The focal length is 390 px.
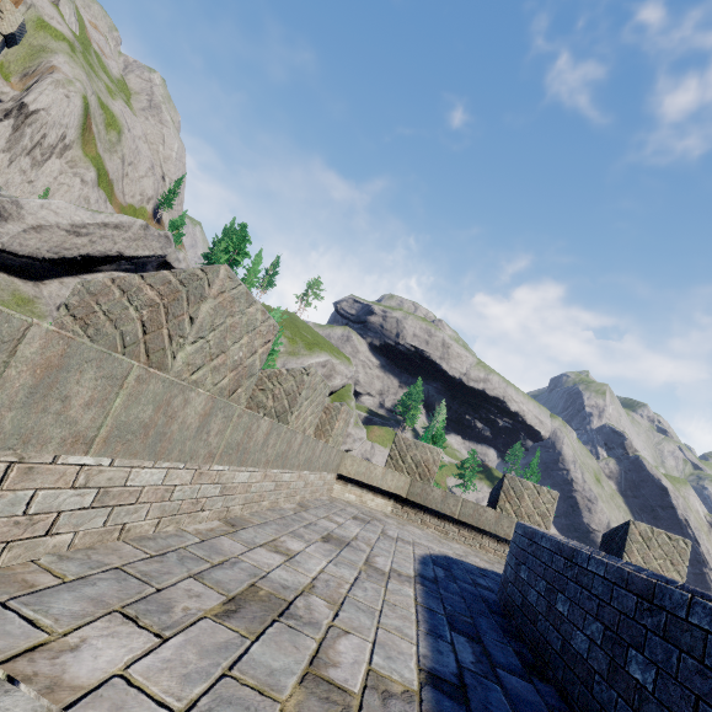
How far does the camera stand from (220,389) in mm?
3554

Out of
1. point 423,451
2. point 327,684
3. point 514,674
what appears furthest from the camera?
point 423,451

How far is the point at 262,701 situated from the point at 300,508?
15.3 ft

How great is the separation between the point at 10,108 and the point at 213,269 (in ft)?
215

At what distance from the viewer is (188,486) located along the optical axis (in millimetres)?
3026

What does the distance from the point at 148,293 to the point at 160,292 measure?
105mm

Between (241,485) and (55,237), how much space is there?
3927cm

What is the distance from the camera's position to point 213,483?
11.2 ft

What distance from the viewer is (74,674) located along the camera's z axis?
131 cm

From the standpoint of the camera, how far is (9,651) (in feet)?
4.27

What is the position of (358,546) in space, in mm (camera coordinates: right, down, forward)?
(21, 2391, 4884)

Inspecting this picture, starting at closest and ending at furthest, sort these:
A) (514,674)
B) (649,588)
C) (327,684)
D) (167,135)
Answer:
(327,684)
(649,588)
(514,674)
(167,135)

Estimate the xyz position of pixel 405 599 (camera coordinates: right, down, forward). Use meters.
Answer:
(0.44, 2.20, 3.52)

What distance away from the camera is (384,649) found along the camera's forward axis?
7.75 feet

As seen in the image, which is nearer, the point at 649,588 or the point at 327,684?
the point at 327,684

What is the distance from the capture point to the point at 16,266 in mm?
32688

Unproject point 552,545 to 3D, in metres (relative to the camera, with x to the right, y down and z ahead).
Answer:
(1.85, 1.79, 3.71)

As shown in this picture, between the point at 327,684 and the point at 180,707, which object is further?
the point at 327,684

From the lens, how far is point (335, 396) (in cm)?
6527

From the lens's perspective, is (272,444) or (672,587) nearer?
(672,587)

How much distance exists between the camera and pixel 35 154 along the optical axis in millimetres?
47208

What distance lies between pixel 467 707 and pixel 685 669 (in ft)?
3.54

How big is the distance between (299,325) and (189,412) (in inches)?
2149
